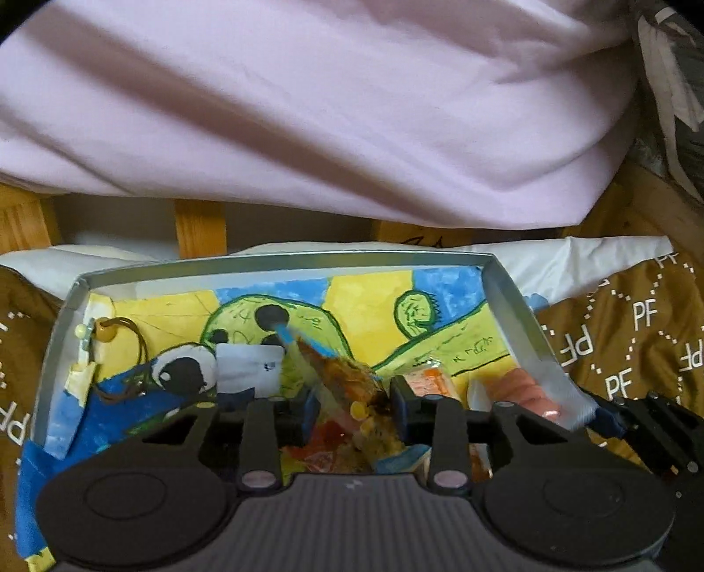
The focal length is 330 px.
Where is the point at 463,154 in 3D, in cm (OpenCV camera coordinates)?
(9.4, -13.0, 24.9)

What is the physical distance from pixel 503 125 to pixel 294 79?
0.199 meters

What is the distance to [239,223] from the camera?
0.268 m

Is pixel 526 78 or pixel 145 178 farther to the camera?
pixel 526 78

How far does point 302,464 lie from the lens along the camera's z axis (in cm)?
15.8

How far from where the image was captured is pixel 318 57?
0.183m

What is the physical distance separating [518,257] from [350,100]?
21.4 cm

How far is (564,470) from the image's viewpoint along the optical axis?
2.11 inches

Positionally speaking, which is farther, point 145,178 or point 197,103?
point 145,178

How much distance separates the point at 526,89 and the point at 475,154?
0.123 m

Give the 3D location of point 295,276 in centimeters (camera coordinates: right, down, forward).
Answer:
(-4.5, -2.2, 24.5)

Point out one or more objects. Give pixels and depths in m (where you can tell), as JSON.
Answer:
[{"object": "long clear snack packet", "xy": [348, 383]}, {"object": "shallow tray", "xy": [282, 260], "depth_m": 0.236}]

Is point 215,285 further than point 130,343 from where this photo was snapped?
Yes

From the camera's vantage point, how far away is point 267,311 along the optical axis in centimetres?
23.1

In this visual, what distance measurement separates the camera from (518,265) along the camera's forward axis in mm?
288

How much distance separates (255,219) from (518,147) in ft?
0.848

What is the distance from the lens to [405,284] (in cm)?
25.8

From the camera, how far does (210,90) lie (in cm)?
15.1
